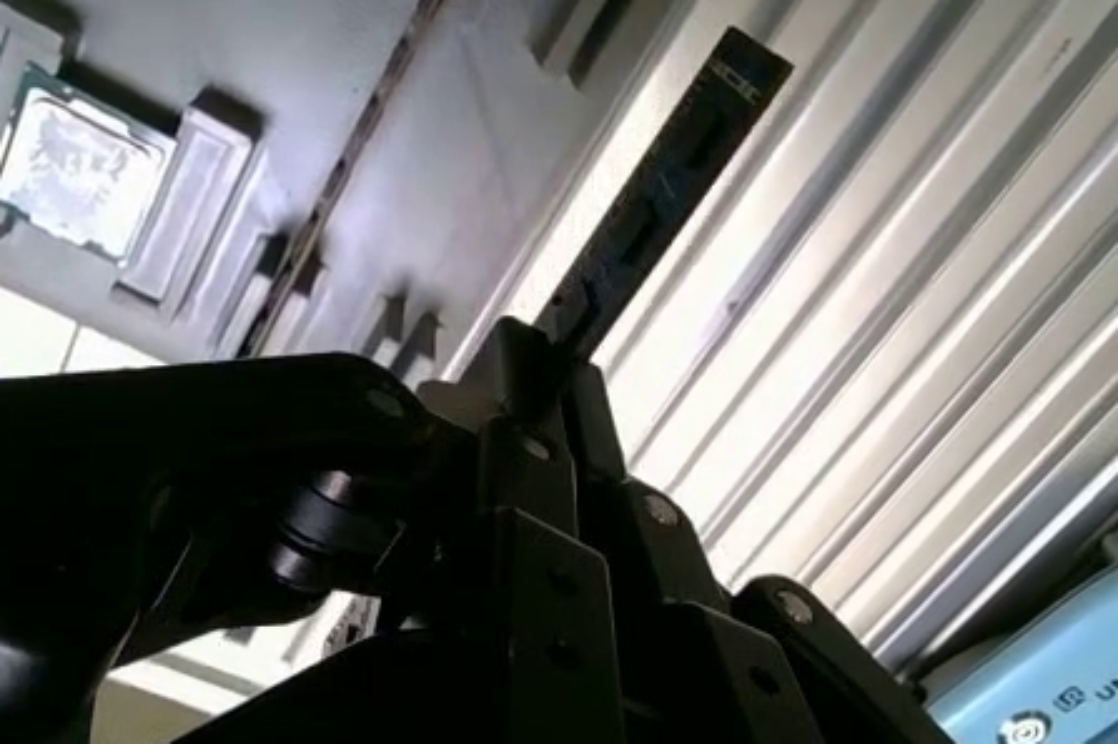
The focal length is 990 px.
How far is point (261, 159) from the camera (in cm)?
24.9
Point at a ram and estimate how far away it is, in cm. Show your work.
Pixel: (668, 176)
Edge pixels: (553, 342), (762, 45)
Size in the image = sqrt((762 - 553)^2 + (342 - 45)^2) = 363 px
Physical size ≈ 5.0 cm
Depth = focal length * physical size / size in the image = 990 * 5.0 / 363 = 13.6 cm
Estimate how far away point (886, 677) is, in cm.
11.0
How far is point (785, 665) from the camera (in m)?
0.096
